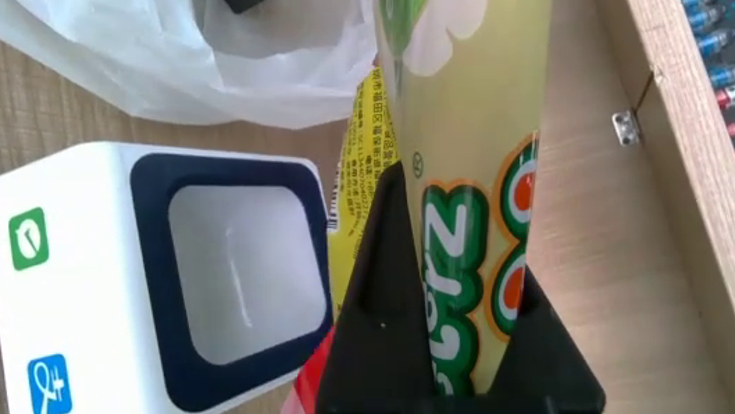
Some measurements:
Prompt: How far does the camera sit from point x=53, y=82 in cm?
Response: 18.1

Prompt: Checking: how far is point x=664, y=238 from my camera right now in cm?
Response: 36.1

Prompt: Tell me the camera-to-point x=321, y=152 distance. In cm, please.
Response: 34.5

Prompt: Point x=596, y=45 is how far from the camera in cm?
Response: 38.4

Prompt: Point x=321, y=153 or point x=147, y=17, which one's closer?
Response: point x=147, y=17

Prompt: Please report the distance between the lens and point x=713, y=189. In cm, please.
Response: 26.0

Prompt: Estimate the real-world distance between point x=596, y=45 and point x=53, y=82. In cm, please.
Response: 39.4

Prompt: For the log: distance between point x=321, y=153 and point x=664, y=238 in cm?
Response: 28.8

